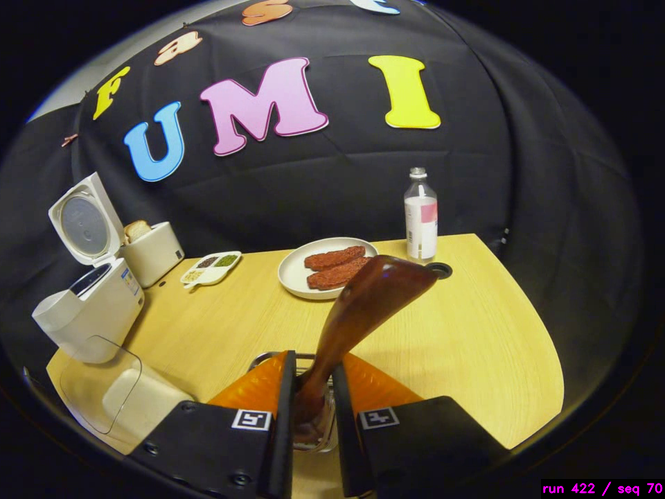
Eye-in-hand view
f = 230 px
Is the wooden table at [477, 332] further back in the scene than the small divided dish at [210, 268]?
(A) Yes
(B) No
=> B
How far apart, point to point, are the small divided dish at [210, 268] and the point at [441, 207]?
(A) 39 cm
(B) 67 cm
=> B
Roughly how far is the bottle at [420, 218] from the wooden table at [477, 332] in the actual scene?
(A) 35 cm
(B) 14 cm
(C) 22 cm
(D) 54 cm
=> C
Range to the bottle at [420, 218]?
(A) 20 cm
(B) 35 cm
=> B
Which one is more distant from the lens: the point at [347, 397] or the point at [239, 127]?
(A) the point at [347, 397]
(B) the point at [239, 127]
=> B
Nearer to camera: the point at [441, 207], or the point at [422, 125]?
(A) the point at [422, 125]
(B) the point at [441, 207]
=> A
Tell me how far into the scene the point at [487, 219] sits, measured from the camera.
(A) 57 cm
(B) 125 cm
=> A
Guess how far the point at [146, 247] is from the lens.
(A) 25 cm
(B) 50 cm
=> B
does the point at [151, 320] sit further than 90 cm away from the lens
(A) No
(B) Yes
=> A
